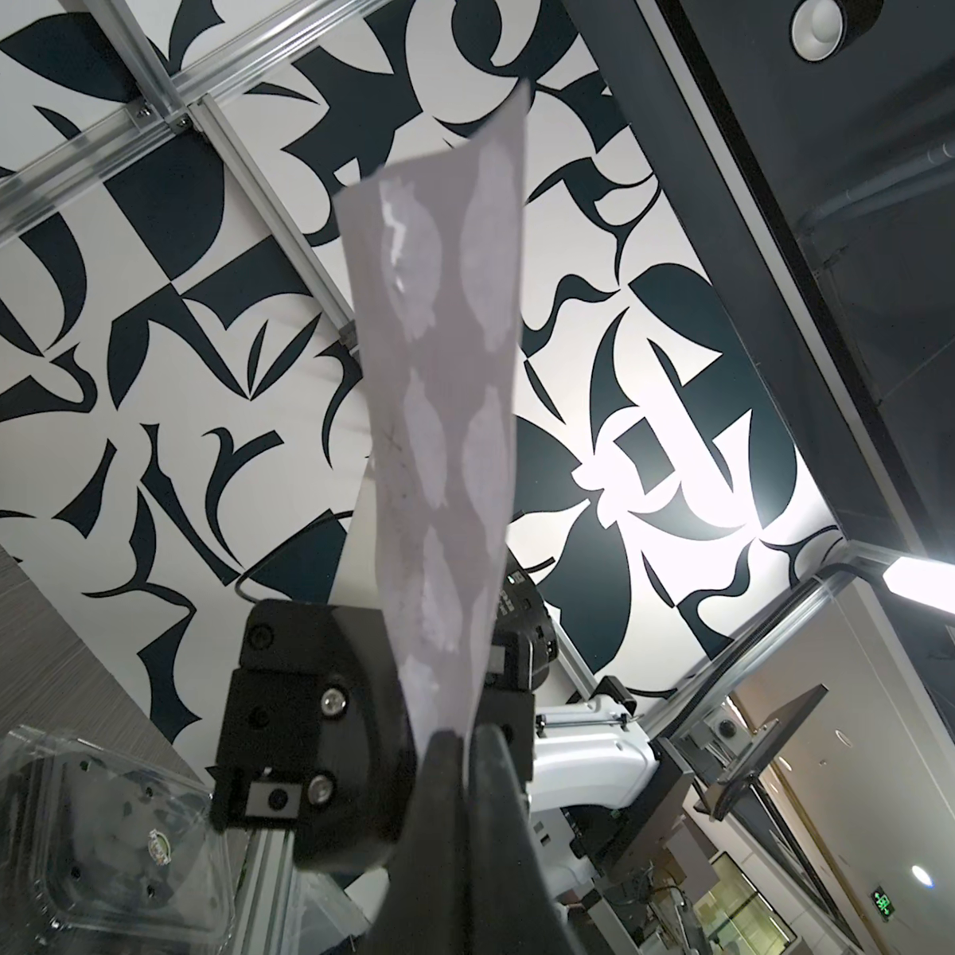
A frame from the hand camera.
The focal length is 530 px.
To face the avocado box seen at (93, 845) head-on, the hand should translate 24.7 cm to the left and 29.4 cm down.
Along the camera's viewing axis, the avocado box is 36.2 cm out.
